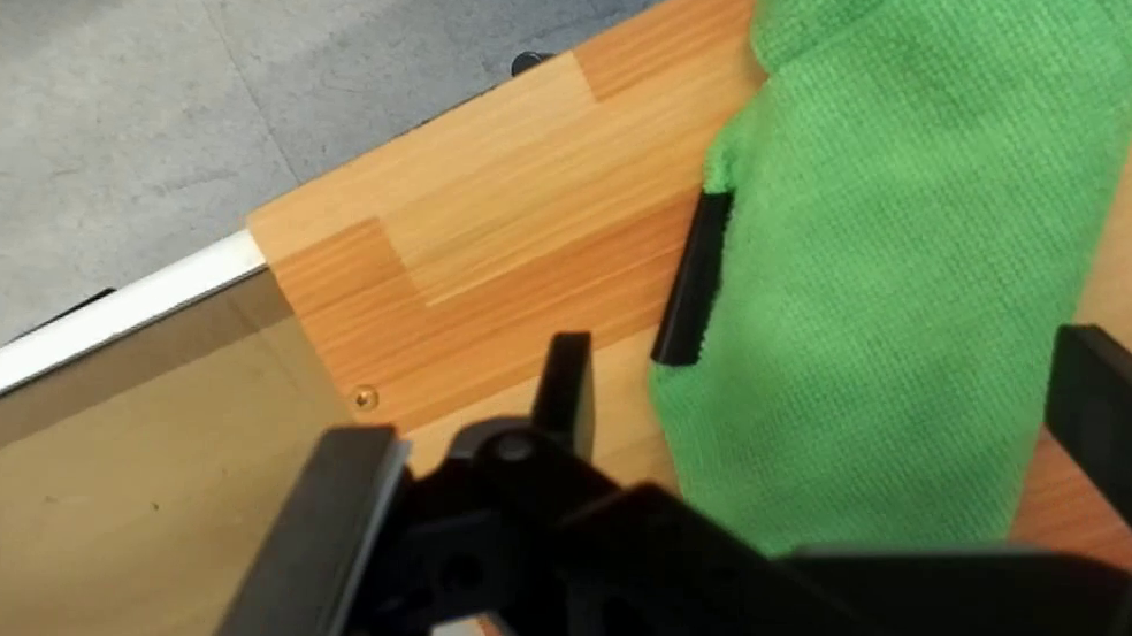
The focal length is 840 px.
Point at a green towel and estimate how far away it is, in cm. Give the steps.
Pixel: (913, 242)
Edges: (716, 138), (1102, 229)
Apparent size = √((1102 − 716)² + (229 − 138)²) = 397 px
True size ≈ 10.0 cm
Distance = focal length × true size / apparent size = 840 × 10.0 / 397 = 21.2 cm
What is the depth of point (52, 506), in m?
0.38
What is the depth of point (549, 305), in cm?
24.1
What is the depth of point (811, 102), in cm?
21.5
